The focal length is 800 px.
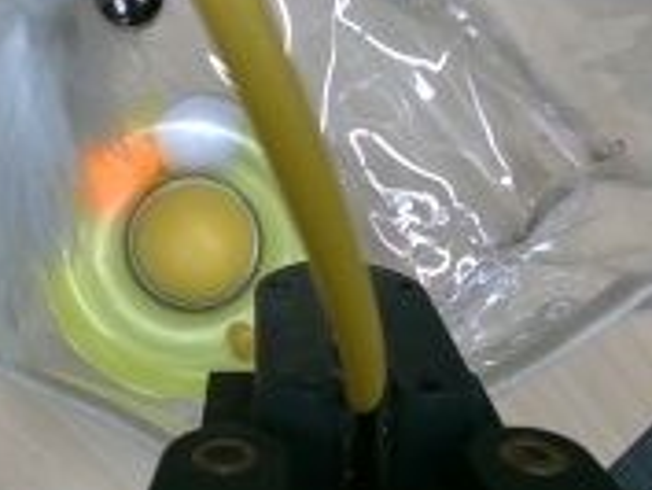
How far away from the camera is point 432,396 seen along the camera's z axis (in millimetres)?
78

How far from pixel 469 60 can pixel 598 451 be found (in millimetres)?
206

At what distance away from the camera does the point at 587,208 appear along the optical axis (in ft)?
1.308

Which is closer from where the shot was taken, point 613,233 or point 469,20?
point 469,20

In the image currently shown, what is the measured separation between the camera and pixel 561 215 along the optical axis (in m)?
0.386

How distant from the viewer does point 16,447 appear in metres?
0.333

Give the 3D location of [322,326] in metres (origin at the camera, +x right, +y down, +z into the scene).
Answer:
(-0.001, 0.010, 0.095)

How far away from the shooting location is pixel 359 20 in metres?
0.361

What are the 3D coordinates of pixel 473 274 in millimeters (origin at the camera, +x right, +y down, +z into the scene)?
(68, 14, 382)

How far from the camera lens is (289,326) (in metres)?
0.094

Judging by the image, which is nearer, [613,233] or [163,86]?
[163,86]

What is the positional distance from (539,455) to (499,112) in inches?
12.82

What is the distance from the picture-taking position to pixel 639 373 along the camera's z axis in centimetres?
41.5

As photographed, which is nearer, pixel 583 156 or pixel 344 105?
pixel 344 105

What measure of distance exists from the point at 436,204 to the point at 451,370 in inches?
11.71

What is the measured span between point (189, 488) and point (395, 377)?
0.080 ft

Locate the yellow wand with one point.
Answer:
(267,79)

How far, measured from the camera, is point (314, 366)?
0.084 metres
